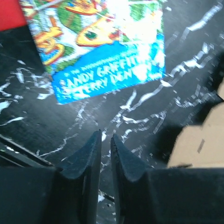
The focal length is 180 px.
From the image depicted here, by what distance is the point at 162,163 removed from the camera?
345 mm

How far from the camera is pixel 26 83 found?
208 millimetres

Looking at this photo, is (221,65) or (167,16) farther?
(221,65)

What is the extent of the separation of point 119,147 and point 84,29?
5.00 inches

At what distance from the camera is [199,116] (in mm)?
312

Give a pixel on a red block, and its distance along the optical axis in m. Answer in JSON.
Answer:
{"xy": [4, 11], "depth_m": 0.160}

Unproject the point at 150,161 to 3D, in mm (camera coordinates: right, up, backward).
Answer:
(70, -90, -332)

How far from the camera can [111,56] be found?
0.639 ft

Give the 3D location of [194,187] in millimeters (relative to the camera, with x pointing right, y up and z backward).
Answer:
(14, -13, -31)

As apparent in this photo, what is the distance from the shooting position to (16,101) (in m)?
0.214

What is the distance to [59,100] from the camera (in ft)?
0.670

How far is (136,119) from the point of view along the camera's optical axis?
10.93 inches

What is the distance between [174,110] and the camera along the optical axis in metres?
0.292

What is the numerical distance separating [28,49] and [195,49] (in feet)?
0.696

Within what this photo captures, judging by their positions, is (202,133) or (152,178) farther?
(202,133)

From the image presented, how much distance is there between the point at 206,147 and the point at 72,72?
11.85 inches

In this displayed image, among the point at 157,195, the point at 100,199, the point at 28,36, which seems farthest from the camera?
the point at 100,199

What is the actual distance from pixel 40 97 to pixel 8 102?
0.037 metres
